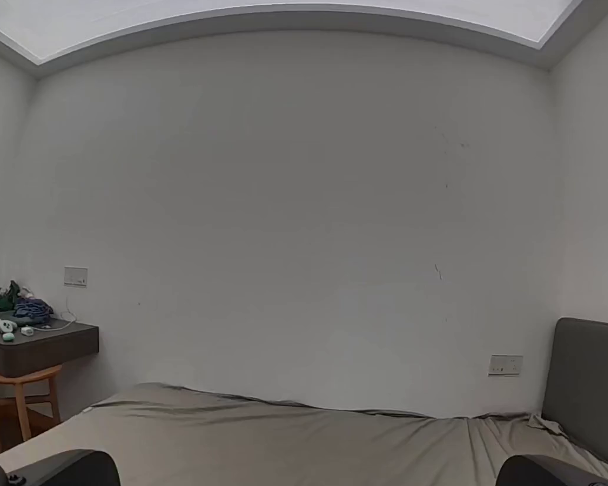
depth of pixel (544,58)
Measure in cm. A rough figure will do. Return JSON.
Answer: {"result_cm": 135}
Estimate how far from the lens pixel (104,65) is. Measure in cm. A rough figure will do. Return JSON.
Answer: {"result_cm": 167}
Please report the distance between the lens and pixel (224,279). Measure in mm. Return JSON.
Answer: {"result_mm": 1441}
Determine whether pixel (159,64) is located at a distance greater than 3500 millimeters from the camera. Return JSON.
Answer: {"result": false}
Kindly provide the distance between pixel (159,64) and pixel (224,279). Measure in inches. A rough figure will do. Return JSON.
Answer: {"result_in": 50}
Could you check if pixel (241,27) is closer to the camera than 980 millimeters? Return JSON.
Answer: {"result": false}
